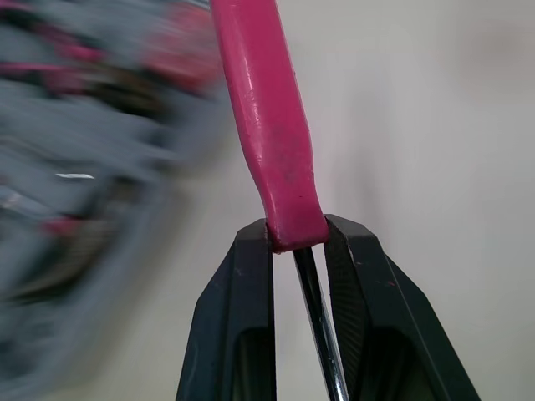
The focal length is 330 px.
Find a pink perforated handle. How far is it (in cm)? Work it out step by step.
Pixel: (257, 64)
Edge pixels: (237, 128), (303, 113)
Span in the image = √((303 − 237)² + (128 − 113)²) = 68 px
Physical span ≈ 2.0 cm
Distance from the camera = focal length × physical span / span in the image = 330 × 2.0 / 68 = 9.7 cm
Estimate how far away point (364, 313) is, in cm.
6.1
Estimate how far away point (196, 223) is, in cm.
17.5
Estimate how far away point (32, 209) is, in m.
0.166
